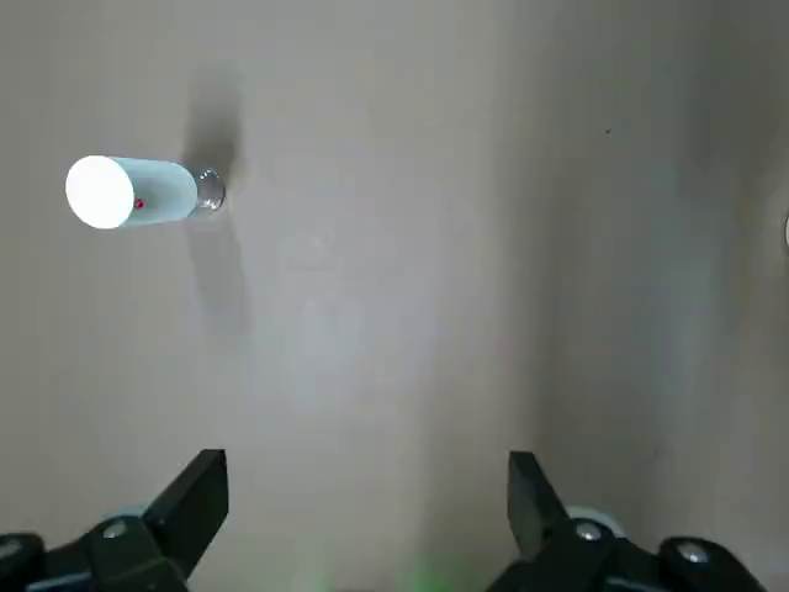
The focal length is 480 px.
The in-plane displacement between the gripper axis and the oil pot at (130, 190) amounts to 213mm to the left and 112mm up.
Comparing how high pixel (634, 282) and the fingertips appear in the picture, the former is higher.
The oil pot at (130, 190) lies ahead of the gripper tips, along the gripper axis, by 244mm.
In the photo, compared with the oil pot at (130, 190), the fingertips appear lower.
